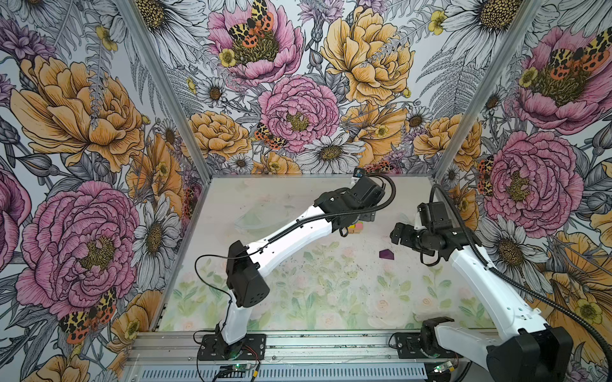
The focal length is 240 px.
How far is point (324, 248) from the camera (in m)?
0.978
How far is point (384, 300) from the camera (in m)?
0.845
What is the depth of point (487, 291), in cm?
45.7
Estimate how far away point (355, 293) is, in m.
0.860
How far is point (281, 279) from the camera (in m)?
0.895
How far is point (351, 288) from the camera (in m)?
0.870
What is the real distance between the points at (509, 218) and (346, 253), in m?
0.575
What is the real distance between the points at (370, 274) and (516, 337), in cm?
53.9
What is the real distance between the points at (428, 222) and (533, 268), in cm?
41.9
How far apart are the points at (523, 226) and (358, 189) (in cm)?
61.3
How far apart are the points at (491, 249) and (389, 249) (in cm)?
37.1
